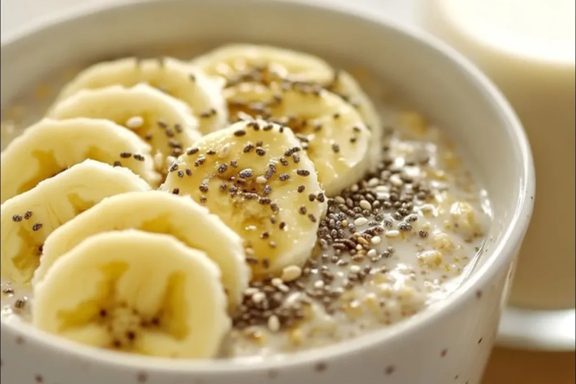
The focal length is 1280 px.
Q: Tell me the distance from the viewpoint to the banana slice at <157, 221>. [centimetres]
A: 20.5 cm.
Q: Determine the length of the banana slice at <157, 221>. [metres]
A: 0.030 m.
